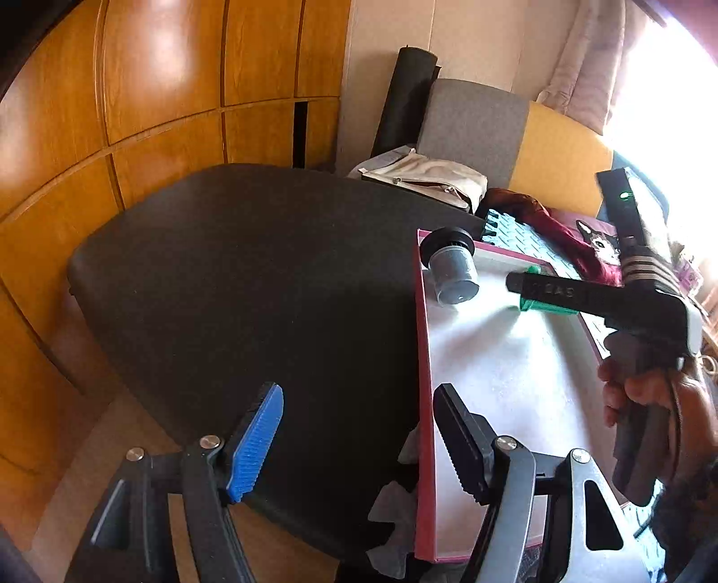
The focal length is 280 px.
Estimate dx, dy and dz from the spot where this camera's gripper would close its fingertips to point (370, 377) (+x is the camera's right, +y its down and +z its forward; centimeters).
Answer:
(1.1, 1.4, 7.3)

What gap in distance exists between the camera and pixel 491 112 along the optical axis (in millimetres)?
700

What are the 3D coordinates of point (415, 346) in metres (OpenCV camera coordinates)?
(0.050, 0.028, 0.228)

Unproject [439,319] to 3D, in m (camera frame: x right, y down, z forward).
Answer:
(0.072, 0.006, 0.233)

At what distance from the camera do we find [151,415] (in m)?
0.160

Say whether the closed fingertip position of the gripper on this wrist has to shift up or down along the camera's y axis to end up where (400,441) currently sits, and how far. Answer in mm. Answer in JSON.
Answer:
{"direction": "down", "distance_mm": 51}

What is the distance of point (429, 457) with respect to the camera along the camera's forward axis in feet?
0.414

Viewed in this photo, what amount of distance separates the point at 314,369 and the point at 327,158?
4.244 ft

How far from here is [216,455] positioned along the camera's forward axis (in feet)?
0.218

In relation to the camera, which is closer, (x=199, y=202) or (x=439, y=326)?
(x=439, y=326)

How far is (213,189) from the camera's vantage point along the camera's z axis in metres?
0.471

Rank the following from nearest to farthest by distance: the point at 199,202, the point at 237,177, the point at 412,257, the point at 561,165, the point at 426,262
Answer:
the point at 426,262
the point at 412,257
the point at 199,202
the point at 237,177
the point at 561,165

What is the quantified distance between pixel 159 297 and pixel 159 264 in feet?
0.241

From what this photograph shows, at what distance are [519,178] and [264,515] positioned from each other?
1.083 metres

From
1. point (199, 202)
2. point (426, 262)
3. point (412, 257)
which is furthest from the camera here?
point (199, 202)

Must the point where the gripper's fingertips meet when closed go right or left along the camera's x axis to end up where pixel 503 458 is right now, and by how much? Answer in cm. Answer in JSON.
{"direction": "right", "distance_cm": 4.4}

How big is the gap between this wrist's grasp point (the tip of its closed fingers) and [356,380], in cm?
7.3

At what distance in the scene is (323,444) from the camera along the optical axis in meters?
0.164

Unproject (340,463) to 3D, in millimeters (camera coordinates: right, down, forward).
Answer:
(-10, 95, 155)

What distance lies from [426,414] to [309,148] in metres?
1.213

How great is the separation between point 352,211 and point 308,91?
0.906 metres

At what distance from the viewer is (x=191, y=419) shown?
0.164m

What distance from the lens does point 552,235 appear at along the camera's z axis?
1.335 ft

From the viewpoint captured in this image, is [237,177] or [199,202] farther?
[237,177]

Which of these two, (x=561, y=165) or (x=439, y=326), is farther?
(x=561, y=165)

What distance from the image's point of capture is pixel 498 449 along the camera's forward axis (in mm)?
68

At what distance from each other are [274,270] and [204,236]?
14.8cm
